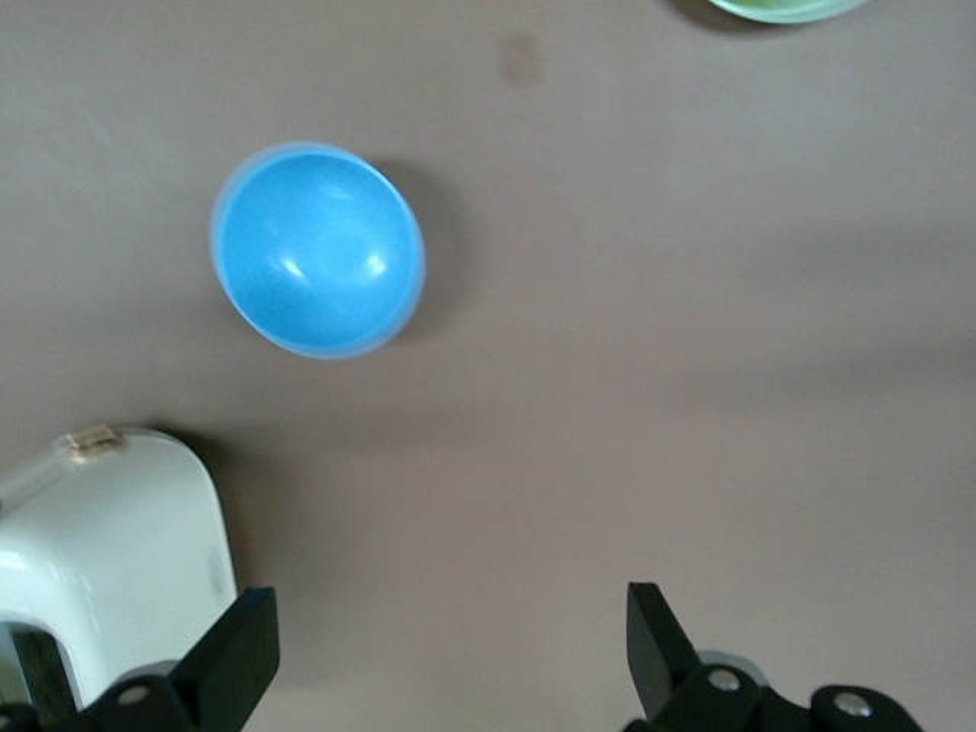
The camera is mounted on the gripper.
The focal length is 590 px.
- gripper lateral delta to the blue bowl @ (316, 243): left: 11.6 cm
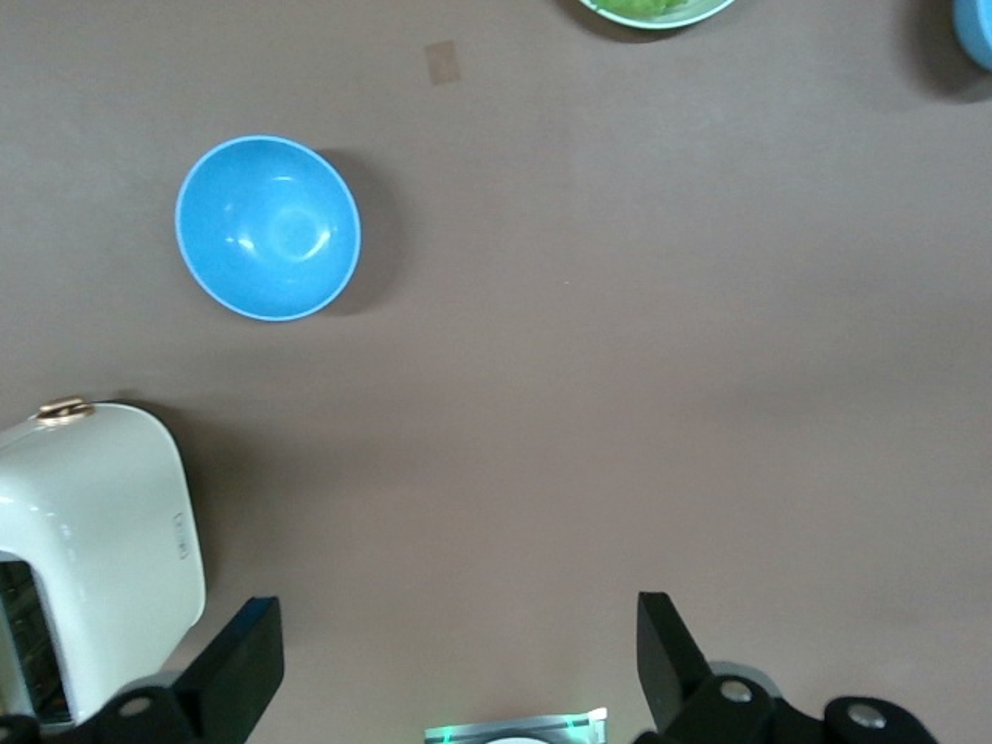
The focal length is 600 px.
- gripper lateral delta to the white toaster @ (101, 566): left: 27.3 cm
